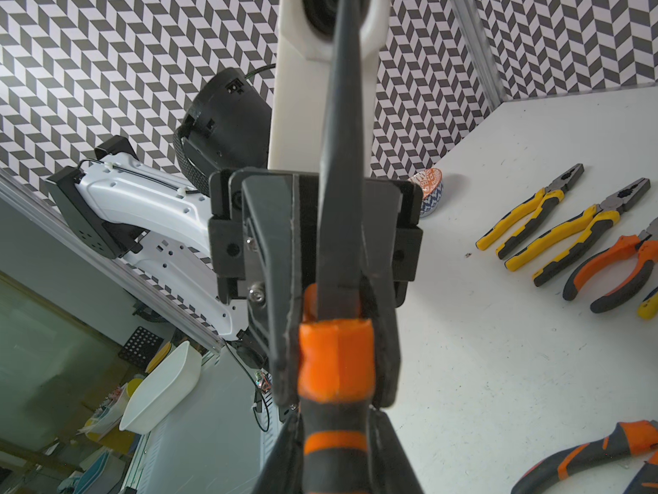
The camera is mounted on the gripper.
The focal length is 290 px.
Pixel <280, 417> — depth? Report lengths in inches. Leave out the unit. 18
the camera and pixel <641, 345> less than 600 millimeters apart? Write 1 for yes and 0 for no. 1
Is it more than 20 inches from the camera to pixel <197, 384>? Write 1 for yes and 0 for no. 1
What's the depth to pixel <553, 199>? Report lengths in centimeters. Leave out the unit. 41
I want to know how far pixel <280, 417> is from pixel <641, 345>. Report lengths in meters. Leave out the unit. 0.44
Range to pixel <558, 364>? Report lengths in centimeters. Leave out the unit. 28
